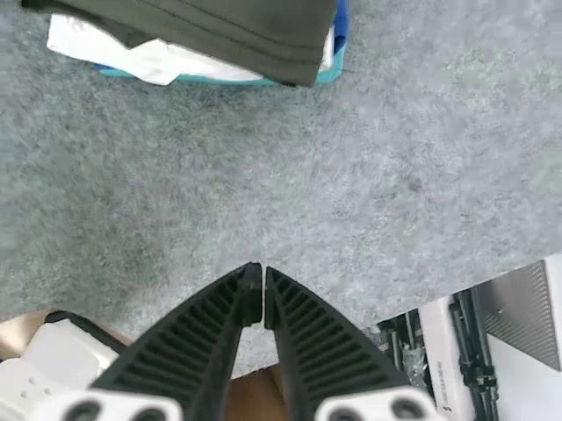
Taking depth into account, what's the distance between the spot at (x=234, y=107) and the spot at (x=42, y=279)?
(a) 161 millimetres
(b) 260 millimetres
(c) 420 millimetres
a
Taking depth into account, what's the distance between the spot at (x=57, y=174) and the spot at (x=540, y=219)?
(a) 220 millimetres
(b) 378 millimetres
b
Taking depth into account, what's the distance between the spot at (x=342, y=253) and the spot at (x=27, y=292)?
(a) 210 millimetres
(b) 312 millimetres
a
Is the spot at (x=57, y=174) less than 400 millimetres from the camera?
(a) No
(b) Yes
b
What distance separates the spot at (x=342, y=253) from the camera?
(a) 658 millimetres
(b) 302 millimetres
b
